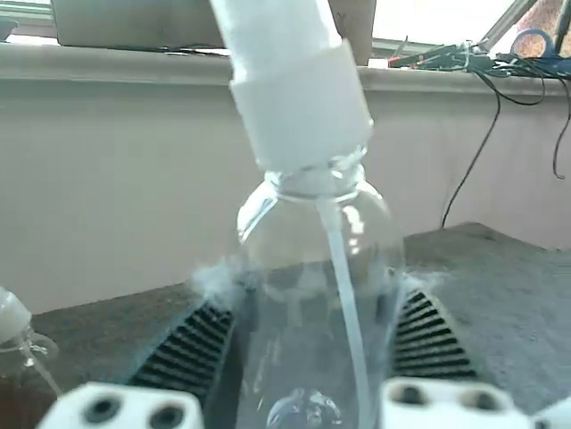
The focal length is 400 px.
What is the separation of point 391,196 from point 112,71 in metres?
0.414

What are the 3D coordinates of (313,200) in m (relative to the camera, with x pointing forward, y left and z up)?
(0.099, -0.007, 0.003)

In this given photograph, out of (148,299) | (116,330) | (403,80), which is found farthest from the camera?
(403,80)

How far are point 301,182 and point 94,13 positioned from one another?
1.107 feet

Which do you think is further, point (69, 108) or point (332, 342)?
point (69, 108)

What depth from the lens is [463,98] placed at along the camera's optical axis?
24.34 inches

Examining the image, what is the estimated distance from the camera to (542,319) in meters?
0.414

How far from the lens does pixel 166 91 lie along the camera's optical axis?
410mm

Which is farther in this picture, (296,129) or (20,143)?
(20,143)

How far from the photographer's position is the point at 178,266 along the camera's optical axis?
19.10 inches

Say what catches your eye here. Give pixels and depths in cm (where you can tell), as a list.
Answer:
- capped bottles (11,326): 20.9 cm
- clear bottle (294,259)

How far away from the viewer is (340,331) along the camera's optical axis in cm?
10.7

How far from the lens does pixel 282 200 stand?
10.2cm

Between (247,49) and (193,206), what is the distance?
390 millimetres

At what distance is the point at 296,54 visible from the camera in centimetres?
8.9

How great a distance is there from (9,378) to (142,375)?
0.184m

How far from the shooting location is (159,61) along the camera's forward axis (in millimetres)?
372

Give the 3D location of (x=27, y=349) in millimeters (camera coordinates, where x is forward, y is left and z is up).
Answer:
(223, 143, -75)
